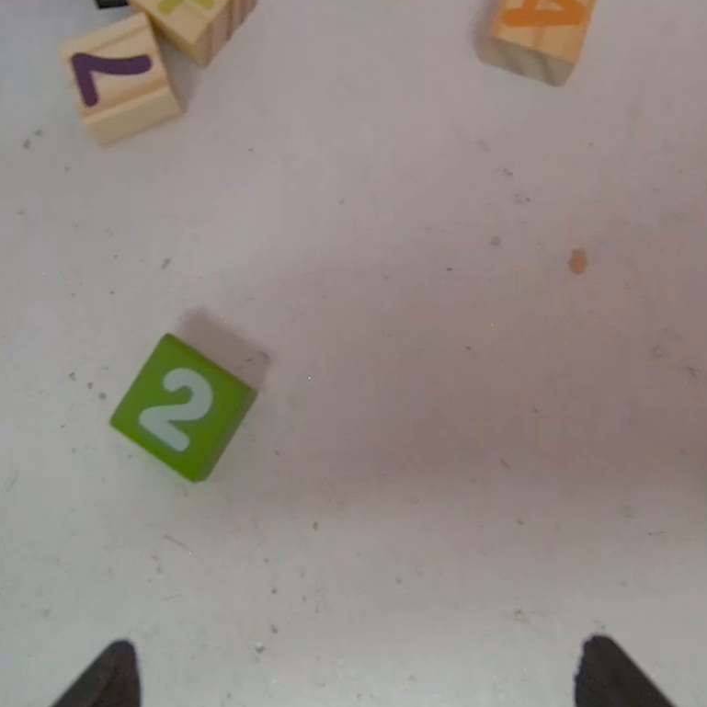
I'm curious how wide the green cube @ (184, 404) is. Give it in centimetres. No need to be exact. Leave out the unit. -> 3
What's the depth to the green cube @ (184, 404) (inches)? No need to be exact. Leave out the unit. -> 7
